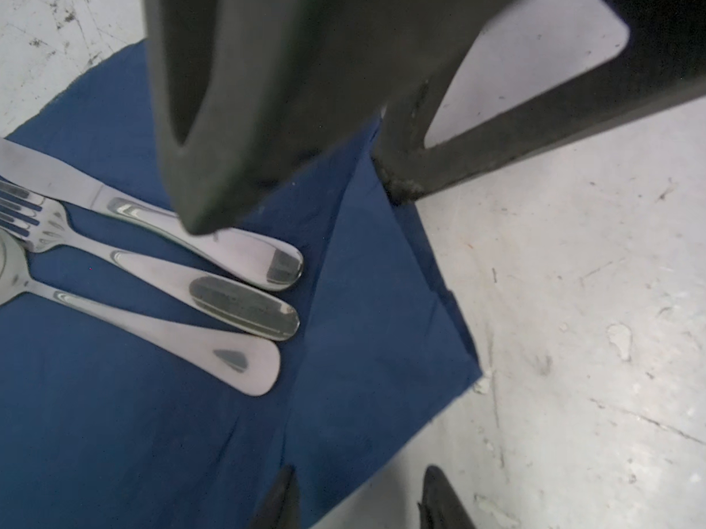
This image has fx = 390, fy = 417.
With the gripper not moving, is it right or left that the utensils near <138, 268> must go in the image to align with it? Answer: right
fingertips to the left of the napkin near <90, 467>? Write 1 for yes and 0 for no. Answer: 0
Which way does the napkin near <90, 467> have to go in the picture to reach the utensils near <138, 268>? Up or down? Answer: up
